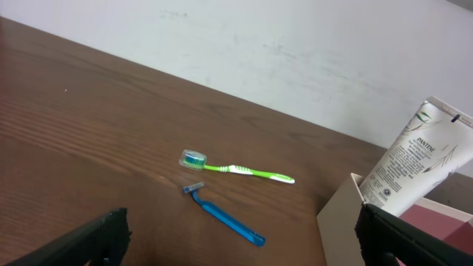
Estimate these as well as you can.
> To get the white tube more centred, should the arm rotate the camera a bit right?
yes
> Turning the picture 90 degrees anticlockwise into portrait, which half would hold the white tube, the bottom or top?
top
